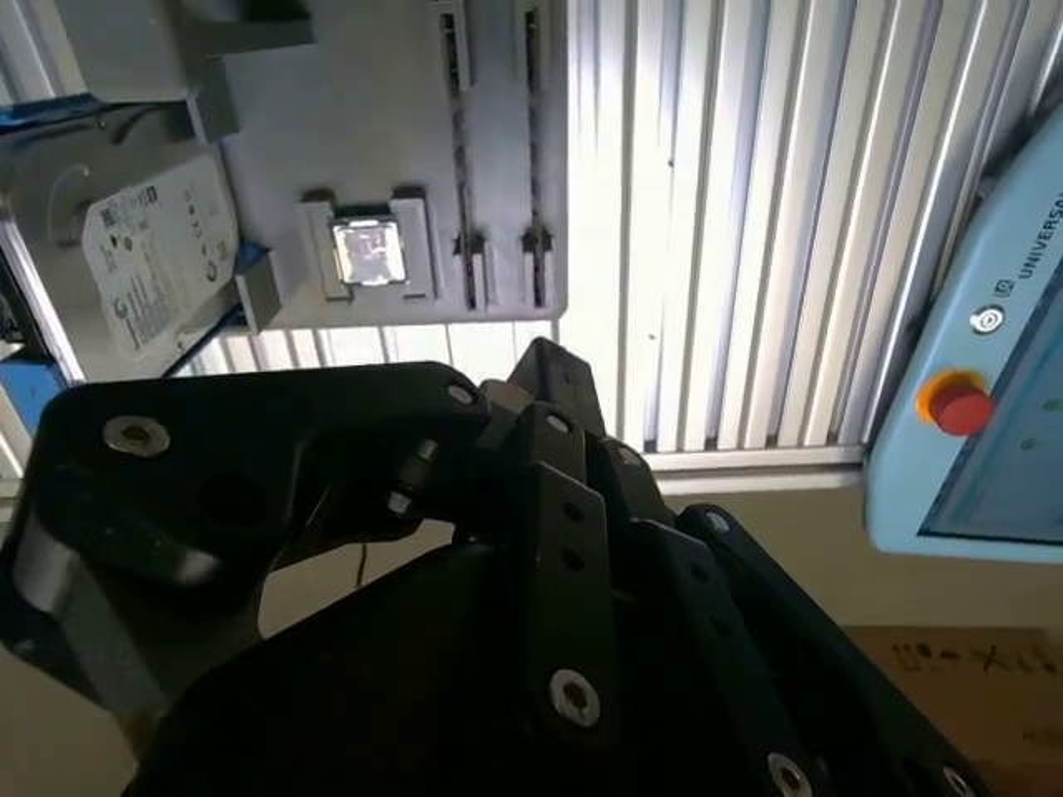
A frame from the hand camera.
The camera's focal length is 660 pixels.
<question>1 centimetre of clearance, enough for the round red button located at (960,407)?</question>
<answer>no</answer>
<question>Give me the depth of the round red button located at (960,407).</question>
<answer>It's about 35.3 centimetres away.</answer>
